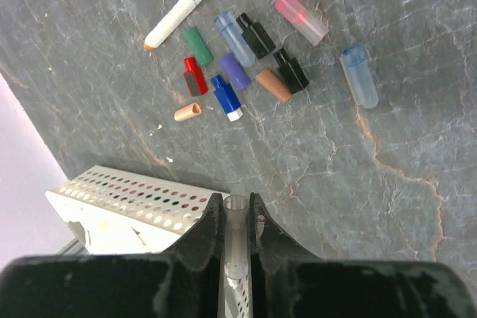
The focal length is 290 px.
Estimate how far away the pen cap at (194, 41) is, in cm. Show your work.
Physical span ≈ 3.0 cm
Endpoints: (188, 30), (206, 63)
Span in the image = √((206 − 188)² + (63 − 30)²) = 38 px
Distance from the camera = focal length × physical span ÷ span in the image = 290 × 3.0 ÷ 38 = 22.9 cm
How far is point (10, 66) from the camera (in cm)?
43.4
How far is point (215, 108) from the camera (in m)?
0.28
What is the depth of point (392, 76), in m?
0.19
